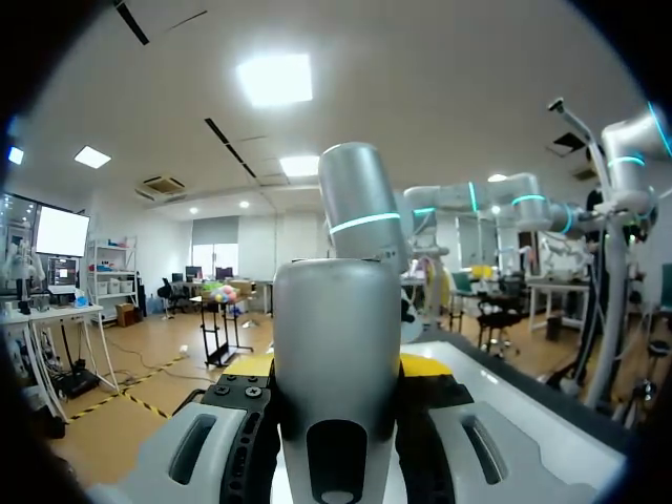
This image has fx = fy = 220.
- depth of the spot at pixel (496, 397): 11.4 in.
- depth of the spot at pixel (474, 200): 25.4 in.
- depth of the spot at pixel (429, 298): 88.2 in.
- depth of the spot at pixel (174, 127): 64.1 in.
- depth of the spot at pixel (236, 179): 135.5 in.
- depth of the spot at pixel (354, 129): 91.7 in.
